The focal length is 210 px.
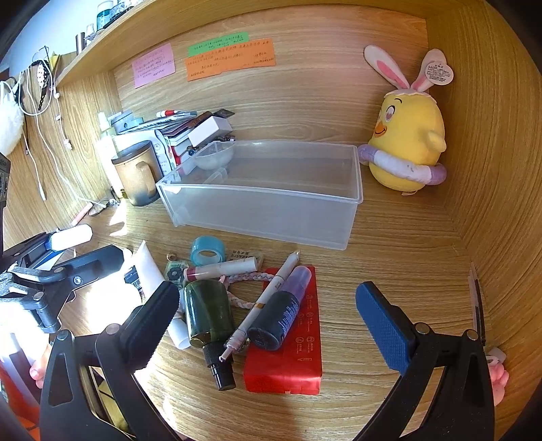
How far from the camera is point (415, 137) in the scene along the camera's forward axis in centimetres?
22.1

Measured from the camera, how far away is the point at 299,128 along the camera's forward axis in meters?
0.411

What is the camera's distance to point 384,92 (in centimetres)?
30.4

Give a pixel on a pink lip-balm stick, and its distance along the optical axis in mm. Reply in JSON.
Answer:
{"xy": [220, 269], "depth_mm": 213}

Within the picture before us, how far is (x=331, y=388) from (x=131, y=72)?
29.01 inches

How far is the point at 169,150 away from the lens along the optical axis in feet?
1.290

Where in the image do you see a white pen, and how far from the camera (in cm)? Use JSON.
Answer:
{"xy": [262, 300], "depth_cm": 17.2}

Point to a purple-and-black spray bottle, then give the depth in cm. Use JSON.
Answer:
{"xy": [283, 308], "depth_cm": 14.9}

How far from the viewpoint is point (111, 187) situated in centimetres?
47.0

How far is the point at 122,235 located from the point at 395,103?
507mm

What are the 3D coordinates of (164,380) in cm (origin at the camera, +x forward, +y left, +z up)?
(13.6, 9.4, -14.1)

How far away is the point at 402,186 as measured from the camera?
10.85 inches

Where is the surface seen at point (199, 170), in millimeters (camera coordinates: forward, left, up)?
(339, 117, 94)

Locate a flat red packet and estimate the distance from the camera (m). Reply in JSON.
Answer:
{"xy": [293, 339], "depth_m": 0.143}

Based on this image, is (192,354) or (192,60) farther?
(192,60)

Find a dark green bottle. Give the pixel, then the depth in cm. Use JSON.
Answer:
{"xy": [209, 313], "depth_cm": 15.3}

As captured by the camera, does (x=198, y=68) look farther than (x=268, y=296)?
Yes

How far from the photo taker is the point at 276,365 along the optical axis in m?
0.125

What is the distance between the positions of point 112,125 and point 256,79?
36.5 centimetres

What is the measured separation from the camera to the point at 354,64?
288 mm

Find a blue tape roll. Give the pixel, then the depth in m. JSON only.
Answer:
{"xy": [207, 251], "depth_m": 0.225}

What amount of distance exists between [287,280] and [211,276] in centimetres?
8.1

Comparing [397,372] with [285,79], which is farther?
[285,79]
